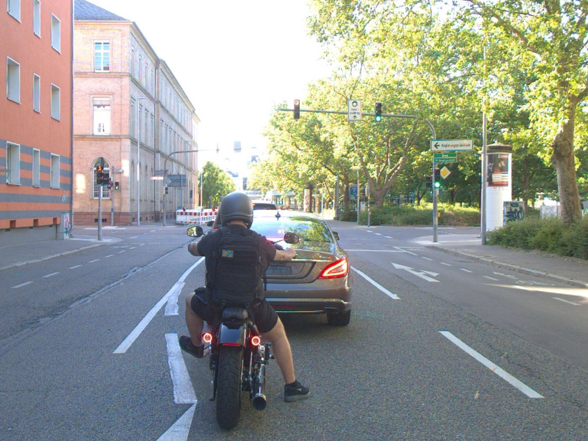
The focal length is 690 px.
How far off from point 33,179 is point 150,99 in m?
32.5

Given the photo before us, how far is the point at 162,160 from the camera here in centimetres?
6221

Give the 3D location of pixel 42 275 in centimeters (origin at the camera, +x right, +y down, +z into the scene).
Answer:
(-563, 118, 1527)

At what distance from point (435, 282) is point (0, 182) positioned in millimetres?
14916

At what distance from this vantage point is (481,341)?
8113 millimetres

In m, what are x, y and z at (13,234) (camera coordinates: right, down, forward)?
(-9.88, 0.47, 23.97)

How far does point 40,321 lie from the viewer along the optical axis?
935 centimetres

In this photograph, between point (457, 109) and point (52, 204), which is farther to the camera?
point (457, 109)

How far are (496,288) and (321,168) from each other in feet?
196

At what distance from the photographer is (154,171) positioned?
5934 centimetres

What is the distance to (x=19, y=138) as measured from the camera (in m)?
23.9

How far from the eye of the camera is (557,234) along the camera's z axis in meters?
20.9

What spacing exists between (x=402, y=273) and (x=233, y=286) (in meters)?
11.7

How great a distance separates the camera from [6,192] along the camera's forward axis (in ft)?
74.3

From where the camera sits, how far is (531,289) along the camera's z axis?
531 inches

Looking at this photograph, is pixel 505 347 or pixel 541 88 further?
pixel 541 88

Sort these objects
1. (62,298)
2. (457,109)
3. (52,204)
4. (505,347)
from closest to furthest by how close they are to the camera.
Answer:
(505,347) < (62,298) < (52,204) < (457,109)

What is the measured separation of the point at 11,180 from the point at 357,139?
127ft

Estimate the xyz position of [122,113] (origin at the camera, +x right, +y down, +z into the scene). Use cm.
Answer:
(-1200, -713, 4757)

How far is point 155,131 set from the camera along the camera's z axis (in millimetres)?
59693

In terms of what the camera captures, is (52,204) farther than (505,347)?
Yes

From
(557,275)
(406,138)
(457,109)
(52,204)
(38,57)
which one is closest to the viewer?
(557,275)

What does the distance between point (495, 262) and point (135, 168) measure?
35.2 m
